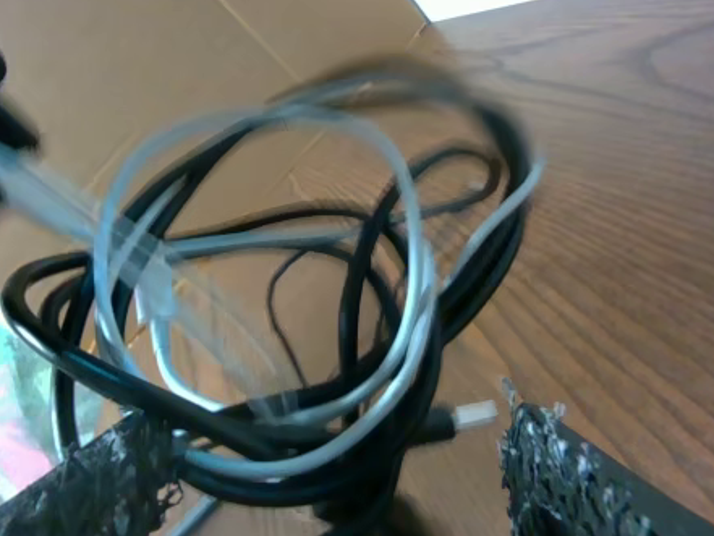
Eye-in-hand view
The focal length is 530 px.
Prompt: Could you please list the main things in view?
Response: Tangled cables, gripper fingers, wooden surface, cardboard

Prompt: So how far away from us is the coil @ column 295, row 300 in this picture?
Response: I'd say 21.1 in.

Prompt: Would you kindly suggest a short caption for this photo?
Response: A tangle of black and white cables

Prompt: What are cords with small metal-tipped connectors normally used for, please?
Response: Charging devices or transferring data

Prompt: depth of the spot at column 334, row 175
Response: Around 27.6 in.

